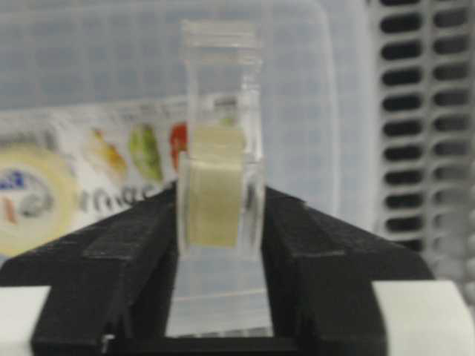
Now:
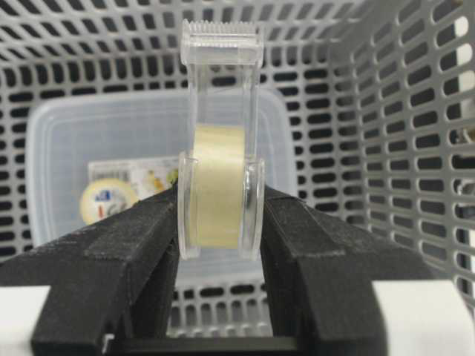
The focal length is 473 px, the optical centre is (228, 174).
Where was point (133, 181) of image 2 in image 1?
[64, 150]
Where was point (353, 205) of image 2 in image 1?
[449, 169]
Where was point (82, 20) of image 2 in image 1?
out of view
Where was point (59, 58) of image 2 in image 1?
out of view
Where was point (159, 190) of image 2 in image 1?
[116, 168]
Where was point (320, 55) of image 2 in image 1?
out of view
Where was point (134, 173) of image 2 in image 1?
[65, 134]
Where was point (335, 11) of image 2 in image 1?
out of view
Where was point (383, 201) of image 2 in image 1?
out of view
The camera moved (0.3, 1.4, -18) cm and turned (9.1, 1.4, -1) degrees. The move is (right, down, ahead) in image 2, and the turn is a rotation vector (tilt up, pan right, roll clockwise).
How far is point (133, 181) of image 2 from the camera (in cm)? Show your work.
Same point in image 1: (64, 150)
Lens distortion: small
With the camera's turn undone = (64, 150) rotated by (-9.1, -1.4, 1) degrees = (50, 222)
Parallax in x = 50 - 133 = -83 px
Pixels from centre = 50 - 228 = -178 px
Depth = (focal length * move right - pixels from centre * move ahead) / parallax = (473 * 0.3 - (-178) * (-18)) / (-83) = (141.9 - 3204) / (-83) = -3062.1 / (-83) = 36.9 cm
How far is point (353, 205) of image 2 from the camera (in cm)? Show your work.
Same point in image 1: (449, 169)
Lens distortion: small
With the camera's turn undone = (449, 169) rotated by (-9.1, -1.4, 1) degrees = (437, 248)
Parallax in x = 437 - 353 = 84 px
Pixels from centre = 437 - 228 = 209 px
Depth = (focal length * move right - pixels from centre * move ahead) / parallax = (473 * 0.3 - 209 * (-18)) / 84 = (141.9 - (-3762)) / 84 = 3903.9 / 84 = 46.5 cm
